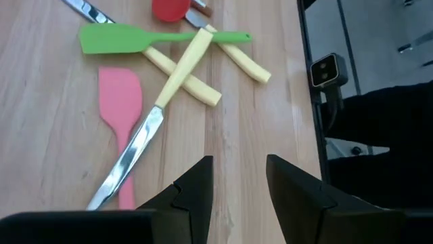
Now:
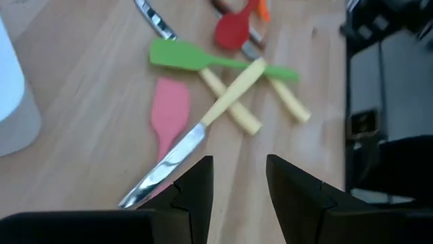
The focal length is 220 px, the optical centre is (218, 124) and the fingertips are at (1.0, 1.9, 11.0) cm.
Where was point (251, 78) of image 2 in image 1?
[200, 50]
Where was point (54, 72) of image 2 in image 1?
out of view
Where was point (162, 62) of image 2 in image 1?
[97, 50]
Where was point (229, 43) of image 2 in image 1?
[170, 17]
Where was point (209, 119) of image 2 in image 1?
[164, 100]
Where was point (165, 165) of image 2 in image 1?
[127, 158]
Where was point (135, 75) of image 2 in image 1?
[71, 69]
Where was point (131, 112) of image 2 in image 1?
[77, 110]
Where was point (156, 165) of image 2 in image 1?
[118, 159]
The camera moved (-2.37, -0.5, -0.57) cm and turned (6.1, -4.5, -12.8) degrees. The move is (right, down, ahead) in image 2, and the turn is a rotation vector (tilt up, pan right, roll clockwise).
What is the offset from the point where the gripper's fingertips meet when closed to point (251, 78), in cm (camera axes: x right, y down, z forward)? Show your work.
In image 1: (200, 50)
Lens distortion: small
Without the rotation = (200, 50) rotated by (-6.1, 4.5, 12.8) degrees = (231, 75)
Shift in x = 231 - 251 = -20 px
Pixels from centre = 231 - 218 = 13 px
Depth = (focal length · move right - pixels from centre · move ahead) / shift = (220 · (-2.37) - 13 · (-0.57)) / (-20) = (-521.4 - (-7.41)) / (-20) = -513.99 / (-20) = 25.7 cm
Right of the camera = (x - centre x) · depth / focal length = (251 - 218) · 25.7 / 220 = 3.9 cm
Down from the camera = (y - centre y) · depth / focal length = (78 - 124) · 25.7 / 220 = -5.4 cm
From the fingertips = (right, down, depth) - fingertips = (3.9, -5.4, 25.7) - (1.0, 1.9, 11.0) = (2.9, -7.3, 14.7) cm
Between the fingers? no
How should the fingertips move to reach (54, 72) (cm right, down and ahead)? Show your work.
In image 1: out of view, so can't triangulate
Depth ≈ 19.0 cm
Right of the camera ≈ -14.4 cm
Down from the camera ≈ -4.6 cm
From the fingertips = (right, down, depth) - fingertips = (-14.4, -4.6, 19.0) - (1.0, 1.9, 11.0) = (-15.4, -6.5, 8.0) cm
Between the fingers? no
